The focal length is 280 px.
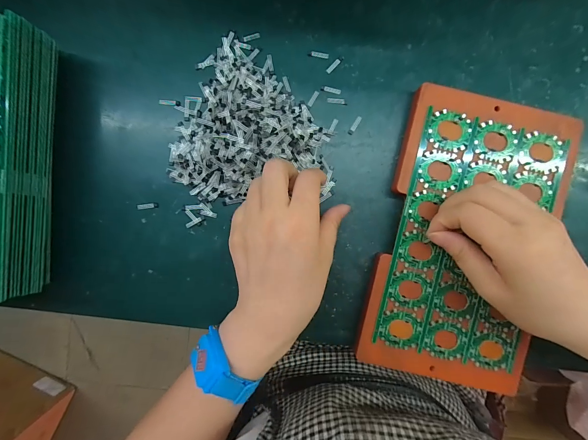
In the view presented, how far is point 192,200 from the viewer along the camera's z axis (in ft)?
0.825

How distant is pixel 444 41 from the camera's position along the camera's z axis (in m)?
0.250

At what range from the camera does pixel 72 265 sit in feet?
0.826

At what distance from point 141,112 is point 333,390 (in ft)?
0.954

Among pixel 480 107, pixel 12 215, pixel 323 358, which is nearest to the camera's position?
pixel 12 215

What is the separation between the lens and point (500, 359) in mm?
241

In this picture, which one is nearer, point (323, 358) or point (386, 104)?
point (386, 104)

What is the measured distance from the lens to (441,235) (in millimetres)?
216

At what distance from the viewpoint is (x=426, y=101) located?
0.774 feet

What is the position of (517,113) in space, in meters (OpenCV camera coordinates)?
(0.185, -0.088, 0.235)

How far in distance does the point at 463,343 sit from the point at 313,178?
190 mm

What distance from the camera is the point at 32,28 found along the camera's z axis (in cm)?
21.3

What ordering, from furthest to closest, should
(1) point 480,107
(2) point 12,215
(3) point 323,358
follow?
(3) point 323,358 > (1) point 480,107 > (2) point 12,215

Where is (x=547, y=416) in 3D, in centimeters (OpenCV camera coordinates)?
(74.5, 57.7, 83.6)

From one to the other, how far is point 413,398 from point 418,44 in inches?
13.23

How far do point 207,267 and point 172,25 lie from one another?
0.720 feet

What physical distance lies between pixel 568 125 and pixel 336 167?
0.640ft

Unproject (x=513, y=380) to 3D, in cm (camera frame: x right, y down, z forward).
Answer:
(18.6, 13.7, 24.1)

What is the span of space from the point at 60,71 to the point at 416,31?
12.20 inches

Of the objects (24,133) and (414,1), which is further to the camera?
(414,1)

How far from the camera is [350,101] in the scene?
25.0cm

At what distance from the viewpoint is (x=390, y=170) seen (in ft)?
0.830

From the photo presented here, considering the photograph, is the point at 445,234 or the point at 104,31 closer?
the point at 445,234
